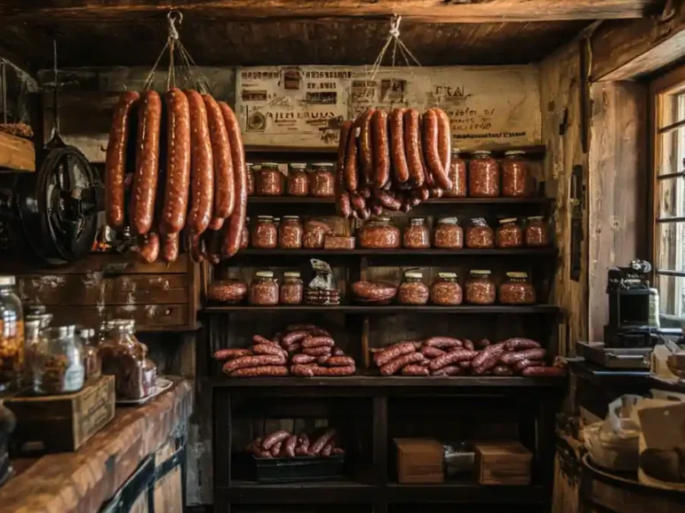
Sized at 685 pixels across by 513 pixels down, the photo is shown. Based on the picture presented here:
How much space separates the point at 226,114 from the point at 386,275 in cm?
221

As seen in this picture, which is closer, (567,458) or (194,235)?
(194,235)

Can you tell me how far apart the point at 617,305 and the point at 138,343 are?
2171 mm

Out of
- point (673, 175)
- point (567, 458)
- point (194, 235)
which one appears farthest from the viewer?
point (673, 175)

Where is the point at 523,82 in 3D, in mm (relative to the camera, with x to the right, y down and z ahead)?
(1159, -1121, 4171)

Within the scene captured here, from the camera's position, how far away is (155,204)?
2.09 metres

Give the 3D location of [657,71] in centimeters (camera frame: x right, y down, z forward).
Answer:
(159, -94, 333)

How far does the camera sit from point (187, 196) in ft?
6.85

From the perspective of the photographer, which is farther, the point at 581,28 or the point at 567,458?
the point at 581,28

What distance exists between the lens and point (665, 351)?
271 centimetres

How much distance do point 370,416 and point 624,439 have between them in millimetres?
2386

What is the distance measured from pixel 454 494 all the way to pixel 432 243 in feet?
4.84

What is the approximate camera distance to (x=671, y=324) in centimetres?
329

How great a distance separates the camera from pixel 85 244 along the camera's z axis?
3.48m

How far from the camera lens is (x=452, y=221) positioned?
12.9 ft

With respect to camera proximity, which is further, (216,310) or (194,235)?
(216,310)

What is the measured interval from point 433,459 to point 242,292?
1.48 meters

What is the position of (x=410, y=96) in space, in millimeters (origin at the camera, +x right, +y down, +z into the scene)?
(437, -1045, 4191)

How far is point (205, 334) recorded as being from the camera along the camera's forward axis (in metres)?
3.96

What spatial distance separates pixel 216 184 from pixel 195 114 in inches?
9.9

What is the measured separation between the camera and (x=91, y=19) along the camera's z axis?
8.81 feet

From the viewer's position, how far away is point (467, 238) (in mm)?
3962

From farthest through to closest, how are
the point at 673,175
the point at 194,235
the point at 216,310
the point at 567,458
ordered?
the point at 216,310 → the point at 673,175 → the point at 567,458 → the point at 194,235
